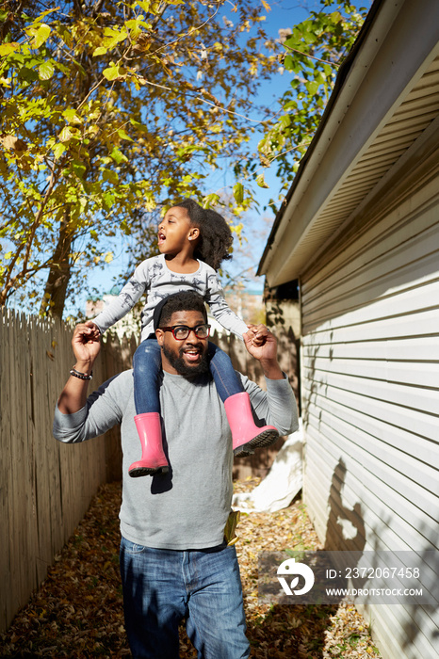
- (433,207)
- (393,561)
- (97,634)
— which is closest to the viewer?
(433,207)

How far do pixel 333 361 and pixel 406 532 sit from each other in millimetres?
2538

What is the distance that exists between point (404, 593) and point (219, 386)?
181 centimetres

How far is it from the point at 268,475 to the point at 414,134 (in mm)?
6039

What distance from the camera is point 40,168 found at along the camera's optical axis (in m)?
4.91

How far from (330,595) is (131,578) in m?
3.21

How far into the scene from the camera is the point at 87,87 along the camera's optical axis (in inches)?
278

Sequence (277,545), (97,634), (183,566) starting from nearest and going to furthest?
(183,566) → (97,634) → (277,545)

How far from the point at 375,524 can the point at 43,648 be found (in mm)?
2447

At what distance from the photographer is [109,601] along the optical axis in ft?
15.4

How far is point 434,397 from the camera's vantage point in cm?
269

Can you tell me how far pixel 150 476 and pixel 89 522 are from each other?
4522 millimetres

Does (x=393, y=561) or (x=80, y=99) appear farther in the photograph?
(x=80, y=99)

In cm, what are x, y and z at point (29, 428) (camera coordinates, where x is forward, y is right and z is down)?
(454, -157, 82)

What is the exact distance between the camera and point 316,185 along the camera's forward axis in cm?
357

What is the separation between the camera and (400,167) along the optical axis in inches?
125

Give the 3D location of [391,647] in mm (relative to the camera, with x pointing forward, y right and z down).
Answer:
(3510, 1096, 2027)

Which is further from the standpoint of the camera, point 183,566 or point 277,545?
point 277,545

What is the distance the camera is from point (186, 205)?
3238 mm

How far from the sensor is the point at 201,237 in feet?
11.0

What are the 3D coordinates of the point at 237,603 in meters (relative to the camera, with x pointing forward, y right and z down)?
(2.26, 0.08, 1.13)

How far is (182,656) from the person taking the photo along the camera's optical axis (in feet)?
13.0
